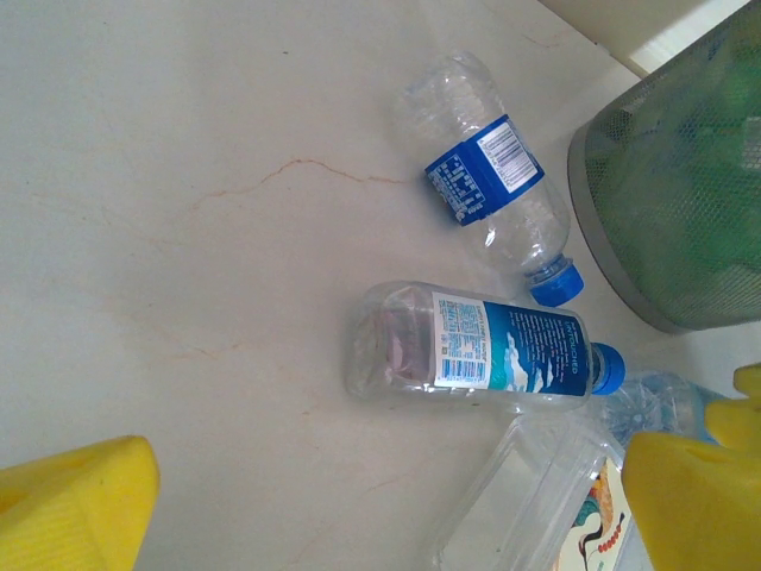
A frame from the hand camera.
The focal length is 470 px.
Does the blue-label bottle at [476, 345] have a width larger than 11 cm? No
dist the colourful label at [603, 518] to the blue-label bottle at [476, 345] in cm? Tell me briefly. My estimate is 9 cm.
